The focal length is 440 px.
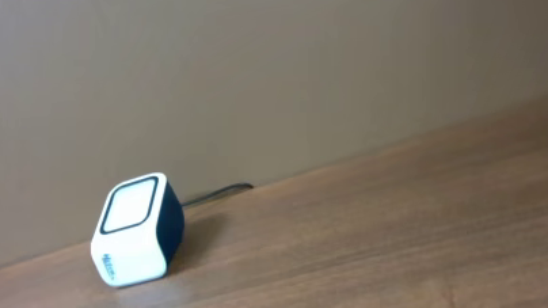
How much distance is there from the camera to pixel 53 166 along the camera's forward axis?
649mm

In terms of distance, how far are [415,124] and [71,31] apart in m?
0.463

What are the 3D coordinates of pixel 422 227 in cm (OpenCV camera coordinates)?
(14.2, 7.0, 41.3)

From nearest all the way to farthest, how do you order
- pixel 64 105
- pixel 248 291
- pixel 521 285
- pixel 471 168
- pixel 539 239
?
pixel 521 285 < pixel 539 239 < pixel 248 291 < pixel 471 168 < pixel 64 105

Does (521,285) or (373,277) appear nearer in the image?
(521,285)

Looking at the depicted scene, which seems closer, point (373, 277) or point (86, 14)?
point (373, 277)

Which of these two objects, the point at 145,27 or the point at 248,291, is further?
the point at 145,27

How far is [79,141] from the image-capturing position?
2.071ft

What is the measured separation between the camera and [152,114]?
0.610 m

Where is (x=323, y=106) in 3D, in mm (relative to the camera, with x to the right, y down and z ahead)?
(67, -63, 594)

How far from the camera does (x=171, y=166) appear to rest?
64.1 centimetres

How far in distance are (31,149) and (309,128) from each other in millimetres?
398

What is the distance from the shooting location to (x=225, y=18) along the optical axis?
55.5 centimetres

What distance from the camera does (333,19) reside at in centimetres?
55.0

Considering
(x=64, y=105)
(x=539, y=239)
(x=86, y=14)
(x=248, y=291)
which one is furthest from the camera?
(x=64, y=105)

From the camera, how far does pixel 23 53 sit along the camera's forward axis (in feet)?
1.920

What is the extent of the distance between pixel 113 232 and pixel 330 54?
34.1cm

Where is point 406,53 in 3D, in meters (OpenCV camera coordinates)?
(0.168, -0.127, 0.561)

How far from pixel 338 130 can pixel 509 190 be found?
0.806ft

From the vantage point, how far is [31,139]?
63.3 centimetres

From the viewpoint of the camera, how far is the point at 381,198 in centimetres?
48.8

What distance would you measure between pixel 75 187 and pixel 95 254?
192 millimetres

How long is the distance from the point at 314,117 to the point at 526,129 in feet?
0.856
